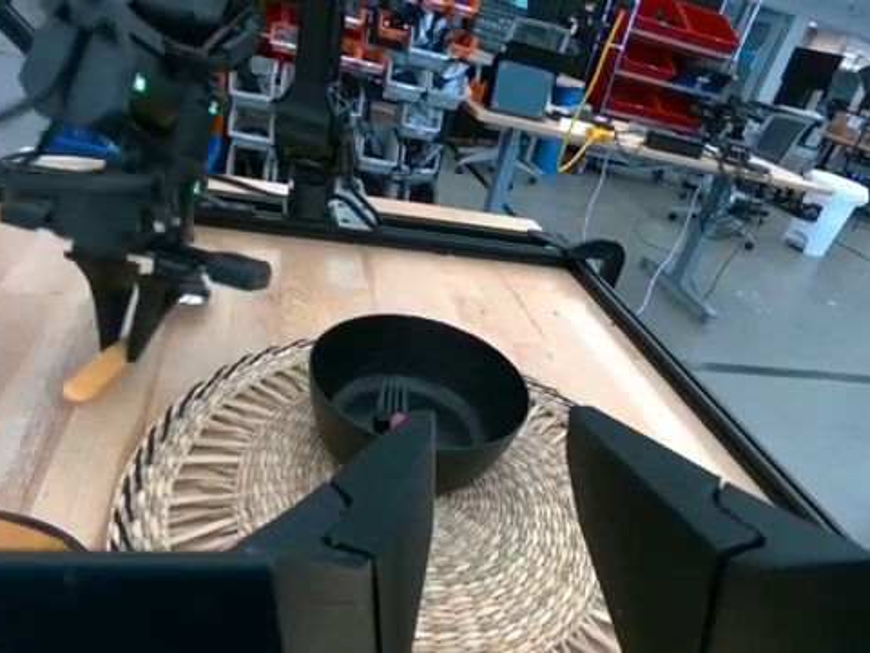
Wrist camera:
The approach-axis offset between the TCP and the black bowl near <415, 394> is 34.3 cm.
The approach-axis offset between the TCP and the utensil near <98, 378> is 28.3 cm.
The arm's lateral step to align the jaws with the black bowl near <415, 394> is 3.4 cm to the left.
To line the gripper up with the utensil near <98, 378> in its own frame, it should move 25.9 cm to the left and 12.4 cm down.
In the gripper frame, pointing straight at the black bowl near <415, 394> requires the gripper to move down.
